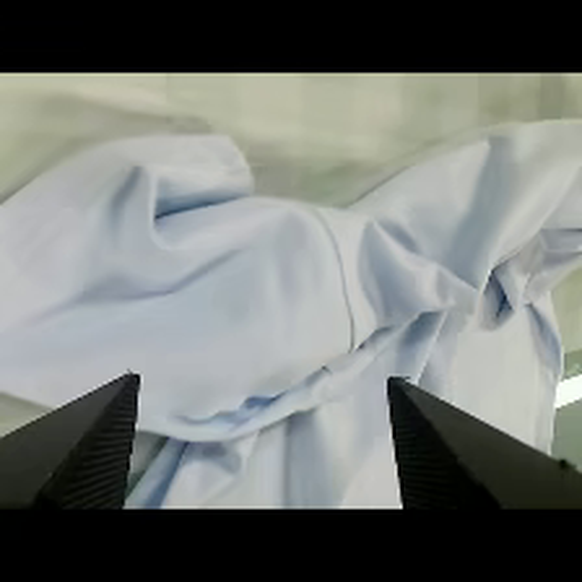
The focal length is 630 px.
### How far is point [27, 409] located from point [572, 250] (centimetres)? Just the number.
42.9

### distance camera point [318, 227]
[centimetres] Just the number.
31.8

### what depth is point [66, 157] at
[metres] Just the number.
0.248

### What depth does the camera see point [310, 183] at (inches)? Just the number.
12.9

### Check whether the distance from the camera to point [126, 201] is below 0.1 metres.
No.

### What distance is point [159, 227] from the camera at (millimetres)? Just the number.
271

